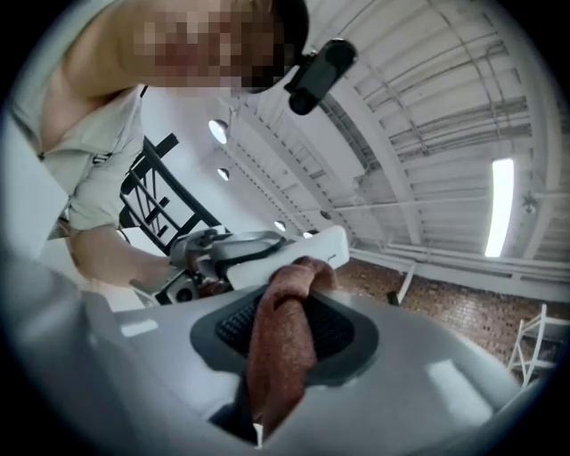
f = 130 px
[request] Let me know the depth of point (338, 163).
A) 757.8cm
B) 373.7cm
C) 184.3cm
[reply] C
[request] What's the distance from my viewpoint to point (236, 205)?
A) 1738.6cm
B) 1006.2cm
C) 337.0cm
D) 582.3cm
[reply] D
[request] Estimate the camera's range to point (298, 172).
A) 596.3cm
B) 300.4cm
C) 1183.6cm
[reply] B
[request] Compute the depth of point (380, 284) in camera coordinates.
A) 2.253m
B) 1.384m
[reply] A
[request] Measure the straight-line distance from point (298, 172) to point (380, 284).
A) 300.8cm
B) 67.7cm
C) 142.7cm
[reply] A
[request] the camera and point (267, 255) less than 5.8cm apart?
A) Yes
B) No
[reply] B
